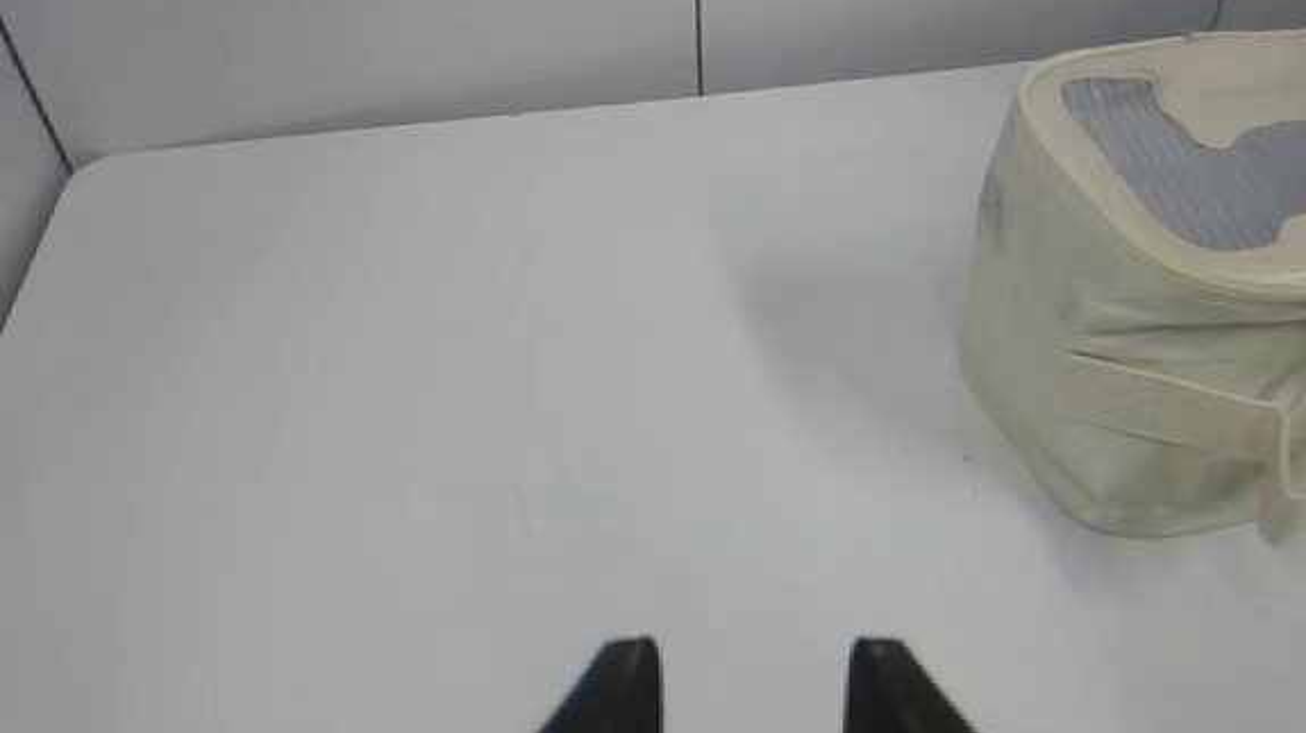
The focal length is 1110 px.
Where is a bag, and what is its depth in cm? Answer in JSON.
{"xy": [1134, 427], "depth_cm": 42.8}
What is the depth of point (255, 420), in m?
0.513
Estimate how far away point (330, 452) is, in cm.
49.7
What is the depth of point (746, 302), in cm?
57.0
